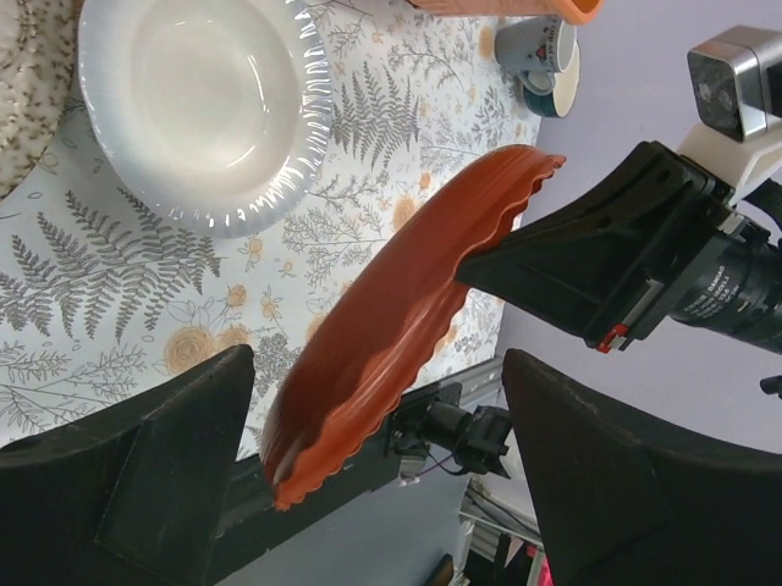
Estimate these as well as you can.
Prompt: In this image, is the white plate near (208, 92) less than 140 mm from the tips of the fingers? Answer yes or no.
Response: No.

